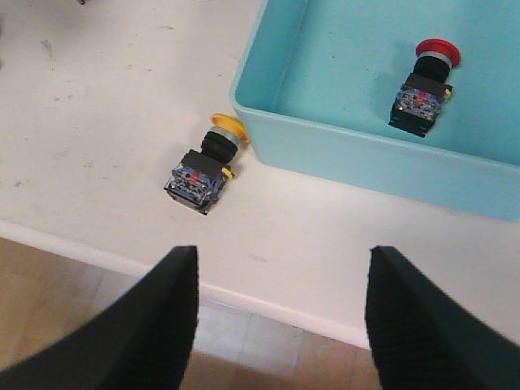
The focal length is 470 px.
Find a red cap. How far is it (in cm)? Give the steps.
Pixel: (441, 46)
Endpoints: (419, 44), (460, 57)
Size in pixels = √((460 − 419)² + (57 − 44)²) = 43 px
True size ≈ 3.7 cm
Depth = focal length × true size ÷ size in pixels = 470 × 3.7 ÷ 43 = 40.4 cm
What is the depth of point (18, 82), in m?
0.441
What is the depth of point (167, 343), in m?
0.090
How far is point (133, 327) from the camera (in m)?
0.076
